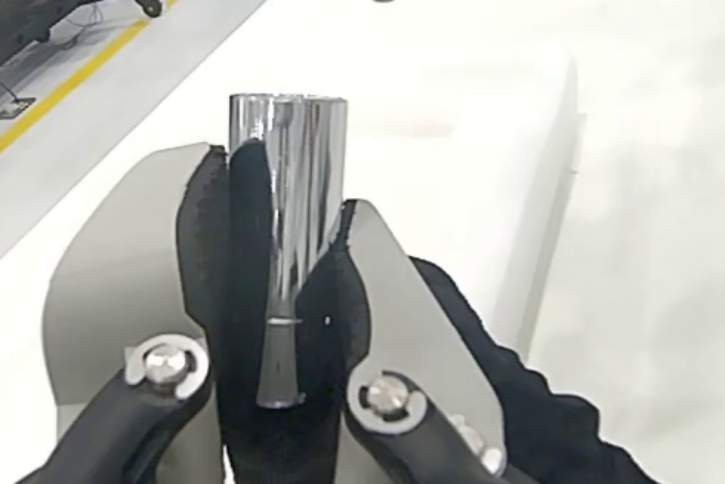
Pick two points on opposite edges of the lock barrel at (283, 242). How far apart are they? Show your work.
Actual size ~ 5.0 cm
Edge pixels: (277, 405), (289, 94)
Size in the image = sqrt((289 - 277)**2 + (405 - 94)**2) = 311 px
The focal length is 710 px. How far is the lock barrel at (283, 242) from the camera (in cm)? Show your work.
Distance = focal length * actual size / size in the image = 710 * 5.0 / 311 = 11.4 cm
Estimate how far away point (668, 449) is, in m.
0.230
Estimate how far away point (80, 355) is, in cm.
9.8
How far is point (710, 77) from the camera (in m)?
0.376
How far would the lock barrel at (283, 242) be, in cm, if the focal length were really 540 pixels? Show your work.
Distance = focal length * actual size / size in the image = 540 * 5.0 / 311 = 8.7 cm
